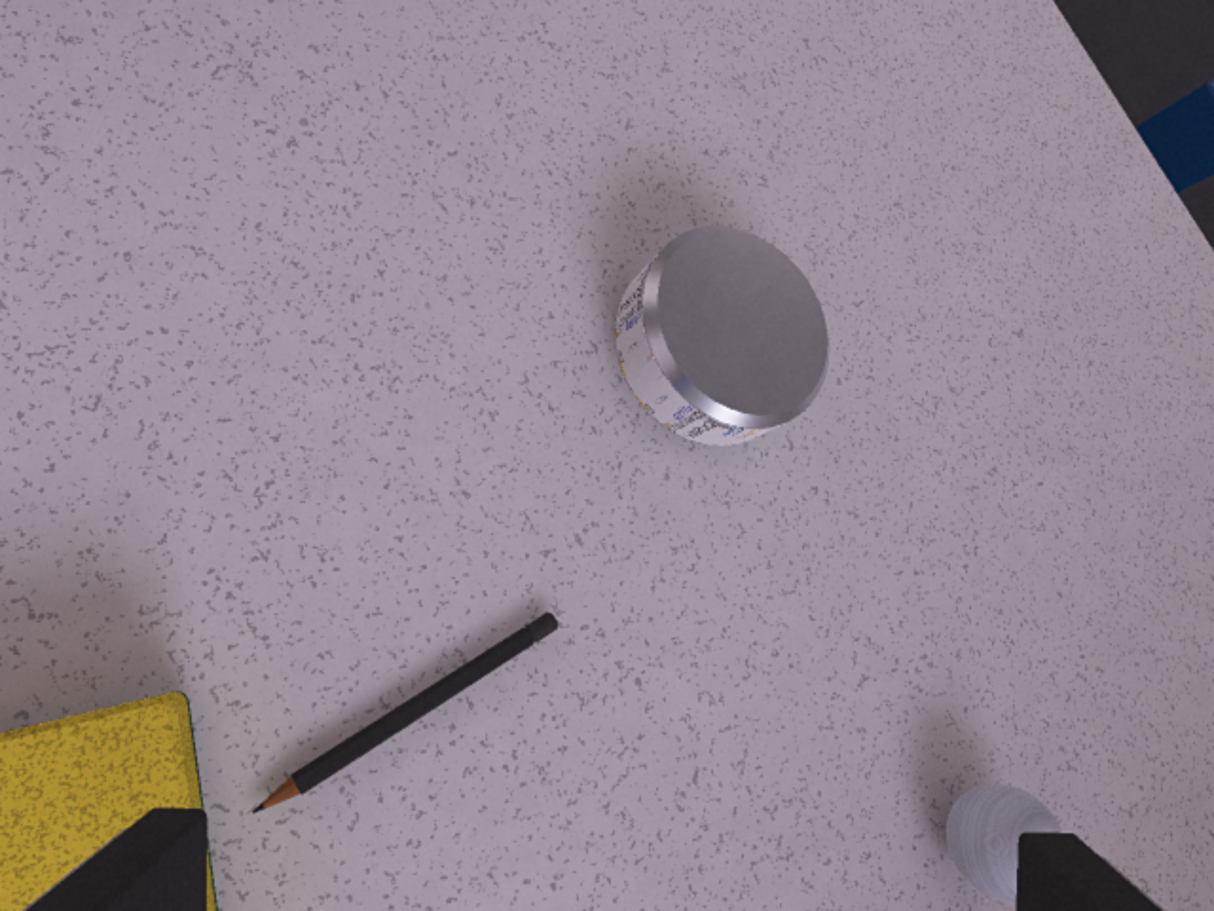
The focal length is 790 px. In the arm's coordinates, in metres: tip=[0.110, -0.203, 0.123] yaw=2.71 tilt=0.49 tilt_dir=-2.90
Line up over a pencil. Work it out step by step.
Pencil: pixel (410, 712)
Going straight down, the gripper lands at: (395, 748)
Offset right in the picture ≈ 0.002 m
Offset up in the picture ≈ 0.012 m
Picture right, in the arm's axes = (cos(yaw), sin(yaw)) = (cos(2.71), sin(2.71)) = (-0.908, 0.418)
Picture up, in the arm's axes = (-sin(yaw), cos(yaw)) = (-0.418, -0.908)
Move = offset right * picture right + offset up * picture up = 0.002 * (-0.908, 0.418) + 0.012 * (-0.418, -0.908) = (-0.007, -0.010) m
New position = tip + move = (0.110, -0.203) + (-0.007, -0.010) = (0.103, -0.213) m
Distance to move = sqrt((-0.007)^2 + (-0.010)^2) = 0.012 m
Lined up before the move (within 0.02 m)? 0.012 < 0.02, so yes
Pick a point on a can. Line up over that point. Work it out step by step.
Can: pixel (721, 336)
Going straight down, the gripper lands at: (395, 748)
Offset right in the picture ≈ 0.101 m
Offset up in the picture ≈ 0.150 m
Picture right, in the arm's axes = (cos(yaw), sin(yaw)) = (cos(2.71), sin(2.71)) = (-0.908, 0.418)
Picture up, in the arm's axes = (-sin(yaw), cos(yaw)) = (-0.418, -0.908)
Move = offset right * picture right + offset up * picture up = 0.101 * (-0.908, 0.418) + 0.150 * (-0.418, -0.908) = (-0.154, -0.094) m
New position = tip + move = (0.110, -0.203) + (-0.154, -0.094) = (-0.044, -0.297) m
Distance to move = sqrt((-0.154)^2 + (-0.094)^2) = 0.180 m
Lined up before the move (within 0.02 m)? 0.180 >= 0.02, so no
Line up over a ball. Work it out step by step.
Ball: pixel (994, 836)
Going straight down, the gripper lands at: (395, 748)
Offset right in the picture ≈ 0.218 m
Offset up in the picture ≈ -0.029 m
Picture right, in the arm's axes = (cos(yaw), sin(yaw)) = (cos(2.71), sin(2.71)) = (-0.908, 0.418)
Picture up, in the arm's axes = (-sin(yaw), cos(yaw)) = (-0.418, -0.908)
Move = offset right * picture right + offset up * picture up = 0.218 * (-0.908, 0.418) + (-0.029) * (-0.418, -0.908) = (-0.186, 0.117) m
New position = tip + move = (0.110, -0.203) + (-0.186, 0.117) = (-0.076, -0.086) m
Distance to move = sqrt((-0.186)^2 + 0.117^2) = 0.220 m
Lined up before the move (within 0.02 m)? 0.220 >= 0.02, so no
